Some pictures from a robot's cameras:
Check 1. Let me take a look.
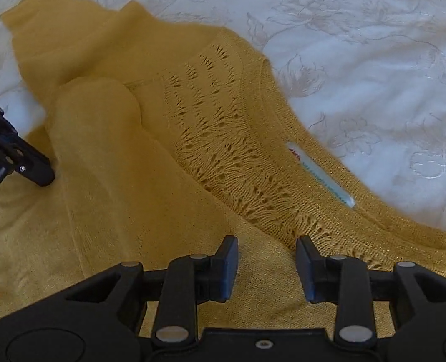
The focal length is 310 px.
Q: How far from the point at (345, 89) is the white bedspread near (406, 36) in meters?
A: 0.103 m.
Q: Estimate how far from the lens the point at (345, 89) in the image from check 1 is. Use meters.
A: 0.200 m.
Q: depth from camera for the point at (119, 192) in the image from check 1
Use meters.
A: 0.185 m.
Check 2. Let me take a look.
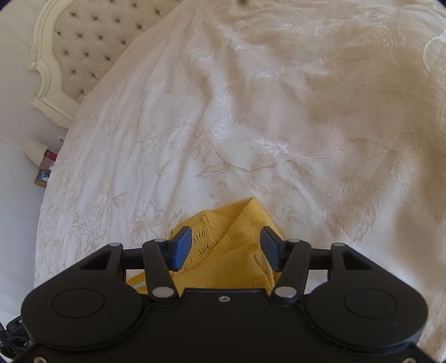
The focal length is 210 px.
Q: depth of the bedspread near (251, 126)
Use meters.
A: 0.228 m.
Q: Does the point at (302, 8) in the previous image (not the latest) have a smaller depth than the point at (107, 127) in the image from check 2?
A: Yes.
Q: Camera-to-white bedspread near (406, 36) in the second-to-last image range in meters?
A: 0.221 m.
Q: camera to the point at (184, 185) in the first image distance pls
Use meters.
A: 0.180 m.
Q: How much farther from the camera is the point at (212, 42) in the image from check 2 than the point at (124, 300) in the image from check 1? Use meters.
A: 0.331 m.
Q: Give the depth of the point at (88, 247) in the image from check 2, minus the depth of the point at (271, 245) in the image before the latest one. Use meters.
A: 0.191 m.
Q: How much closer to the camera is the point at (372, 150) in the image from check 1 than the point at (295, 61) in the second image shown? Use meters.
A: 0.049 m.
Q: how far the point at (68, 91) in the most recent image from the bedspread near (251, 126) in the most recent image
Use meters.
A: 1.602 m.
